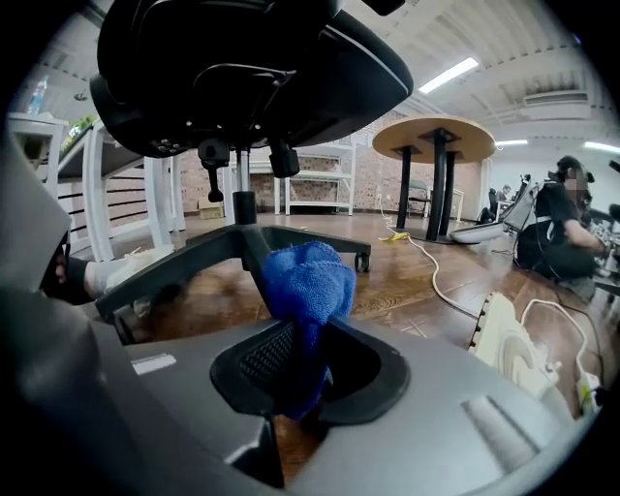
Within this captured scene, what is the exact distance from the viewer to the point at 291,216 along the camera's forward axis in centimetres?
187.6

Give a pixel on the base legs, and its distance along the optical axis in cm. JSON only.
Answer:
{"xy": [184, 262], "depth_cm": 21.7}

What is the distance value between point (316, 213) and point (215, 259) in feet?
6.84

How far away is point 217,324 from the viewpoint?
0.766 feet

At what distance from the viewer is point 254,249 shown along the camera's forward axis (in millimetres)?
246

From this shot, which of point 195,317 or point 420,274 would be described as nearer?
point 195,317

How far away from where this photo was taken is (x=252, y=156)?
2189mm

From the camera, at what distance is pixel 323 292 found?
0.10 meters

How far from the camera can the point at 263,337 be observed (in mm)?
68

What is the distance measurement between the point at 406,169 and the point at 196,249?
1.50 m

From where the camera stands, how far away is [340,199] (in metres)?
2.65

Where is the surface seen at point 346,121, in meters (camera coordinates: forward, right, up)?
(0.263, 0.078, 0.269)

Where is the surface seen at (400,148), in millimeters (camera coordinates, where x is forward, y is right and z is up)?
(1006, 768, 812)

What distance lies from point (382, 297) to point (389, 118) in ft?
12.86

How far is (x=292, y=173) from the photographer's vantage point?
0.32m

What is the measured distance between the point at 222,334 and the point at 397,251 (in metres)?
0.75

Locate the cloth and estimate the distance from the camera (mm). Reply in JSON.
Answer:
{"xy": [307, 280], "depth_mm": 108}

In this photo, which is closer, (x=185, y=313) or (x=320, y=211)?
(x=185, y=313)

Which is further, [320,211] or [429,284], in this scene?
[320,211]

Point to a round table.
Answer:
(437, 135)
